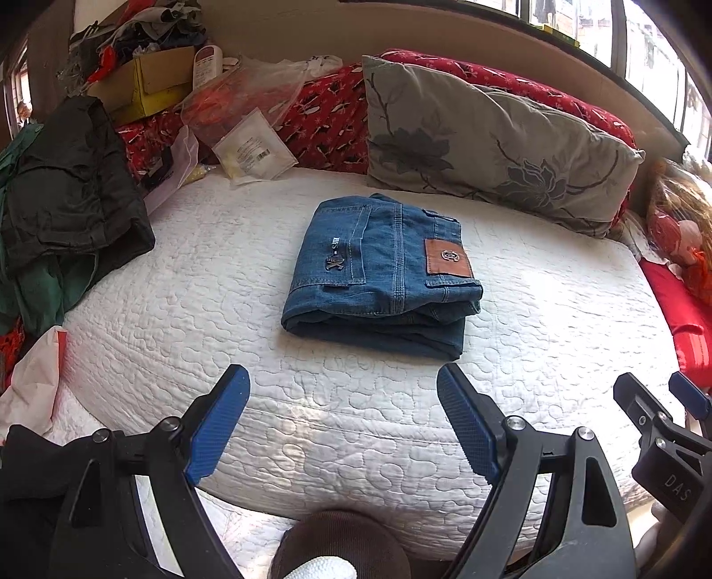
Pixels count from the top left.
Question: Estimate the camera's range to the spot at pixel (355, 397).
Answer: ~10.1 inches.

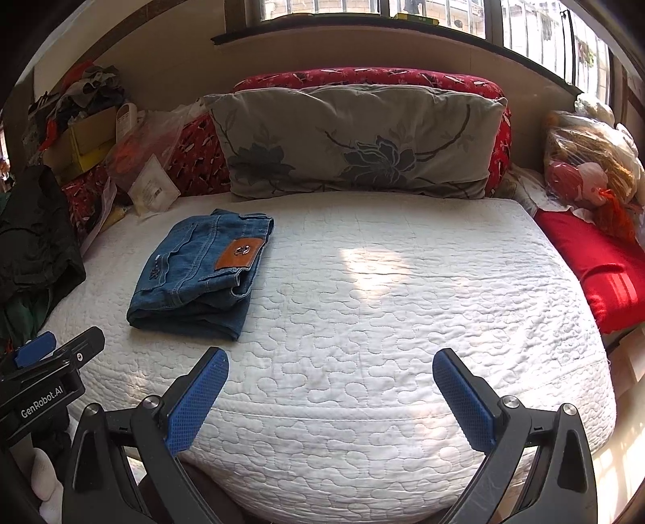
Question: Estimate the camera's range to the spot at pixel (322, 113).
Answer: ~16.6 inches.

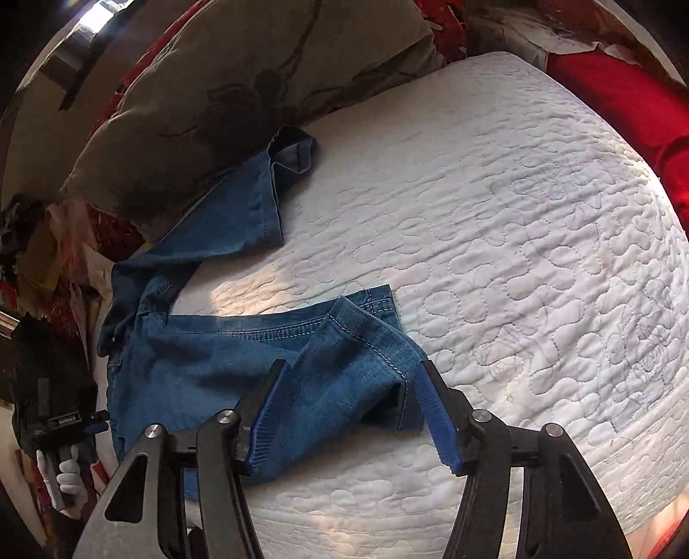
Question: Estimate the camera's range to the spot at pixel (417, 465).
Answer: ~6.0 inches.

